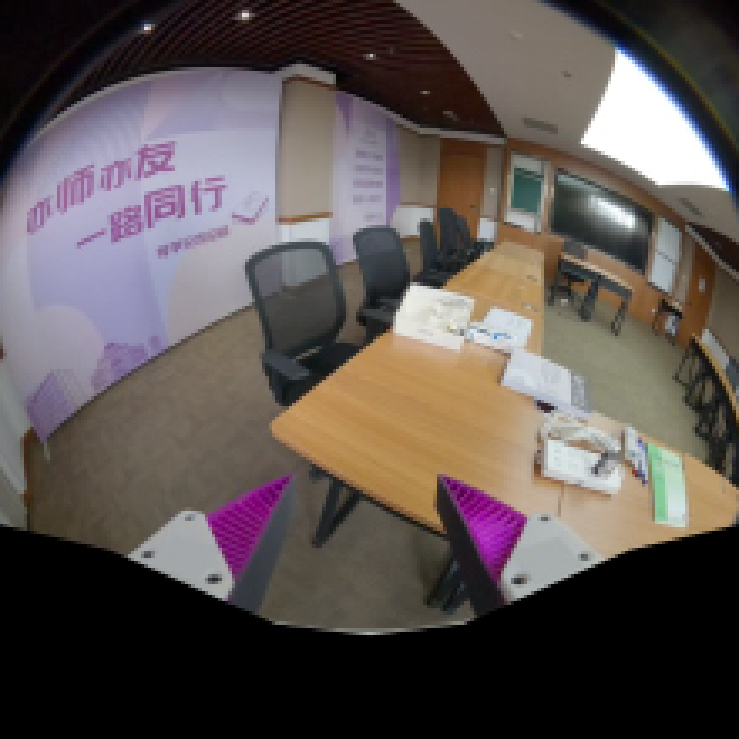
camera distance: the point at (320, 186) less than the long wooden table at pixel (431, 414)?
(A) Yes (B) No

B

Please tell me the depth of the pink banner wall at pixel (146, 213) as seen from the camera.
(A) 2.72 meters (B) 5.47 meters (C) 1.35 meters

C

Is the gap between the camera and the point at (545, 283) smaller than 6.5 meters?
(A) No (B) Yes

B

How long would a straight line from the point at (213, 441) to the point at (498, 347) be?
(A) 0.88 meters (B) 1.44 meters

B

